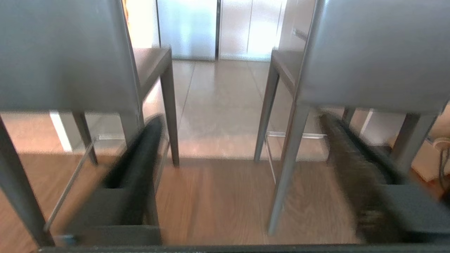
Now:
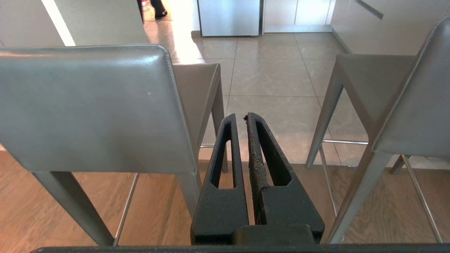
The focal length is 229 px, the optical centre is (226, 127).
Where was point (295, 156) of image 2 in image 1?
[245, 153]
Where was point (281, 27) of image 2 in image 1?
[235, 54]
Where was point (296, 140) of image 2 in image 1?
[246, 139]
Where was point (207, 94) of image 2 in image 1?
[156, 63]
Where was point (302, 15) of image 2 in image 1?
[254, 45]
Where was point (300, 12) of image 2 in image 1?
[251, 42]
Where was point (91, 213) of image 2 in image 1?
[21, 182]
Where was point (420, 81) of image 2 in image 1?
[316, 31]
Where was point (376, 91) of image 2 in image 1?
[298, 66]
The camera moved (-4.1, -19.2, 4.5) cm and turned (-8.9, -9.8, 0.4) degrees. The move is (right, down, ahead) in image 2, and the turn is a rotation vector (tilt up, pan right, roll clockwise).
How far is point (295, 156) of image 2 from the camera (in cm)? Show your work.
In image 1: (245, 153)
Lens distortion: small
With the camera's turn undone = (245, 153) rotated by (8.9, 9.8, -0.4) degrees = (285, 117)
Shift in y = 117 - 156 = -39 px
Pixels from centre = 117 - 127 = -10 px
Depth = (focal length * move down - pixels from centre * move ahead) / shift = (229 * (-19.2) - (-10) * 4.5) / (-39) = (-4396.8 - (-45)) / (-39) = -4351.8 / (-39) = 111.6 cm
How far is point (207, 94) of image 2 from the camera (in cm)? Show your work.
In image 1: (156, 63)
Lens distortion: small
With the camera's turn undone = (156, 63) rotated by (8.9, 9.8, -0.4) degrees = (194, 26)
Shift in y = 26 - 94 = -68 px
Pixels from centre = 26 - 127 = -101 px
Depth = (focal length * move down - pixels from centre * move ahead) / shift = (229 * (-19.2) - (-101) * 4.5) / (-68) = (-4396.8 - (-454.5)) / (-68) = -3942.3 / (-68) = 58.0 cm
